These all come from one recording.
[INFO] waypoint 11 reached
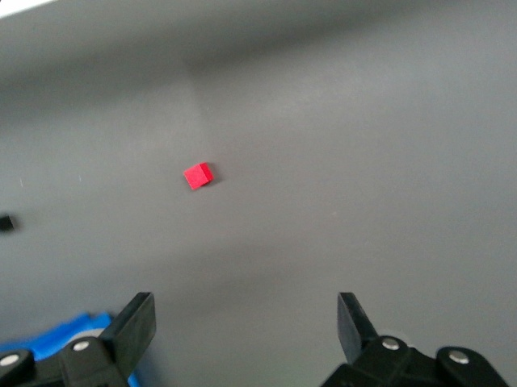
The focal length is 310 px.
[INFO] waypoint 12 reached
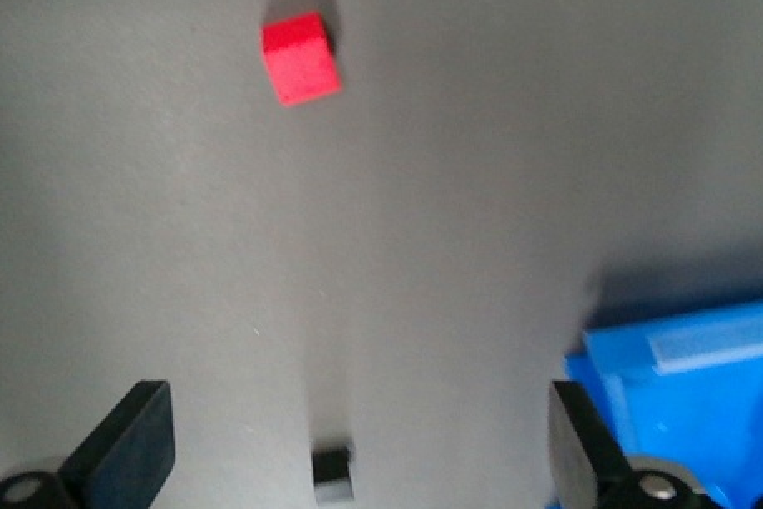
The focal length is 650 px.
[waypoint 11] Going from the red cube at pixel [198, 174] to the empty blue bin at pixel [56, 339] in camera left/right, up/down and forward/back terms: 27.8 centimetres to the left, 31.8 centimetres down and 2.1 centimetres forward.
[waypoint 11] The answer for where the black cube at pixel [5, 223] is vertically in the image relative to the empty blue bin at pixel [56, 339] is up.
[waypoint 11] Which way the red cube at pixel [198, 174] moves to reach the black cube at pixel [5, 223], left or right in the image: left.
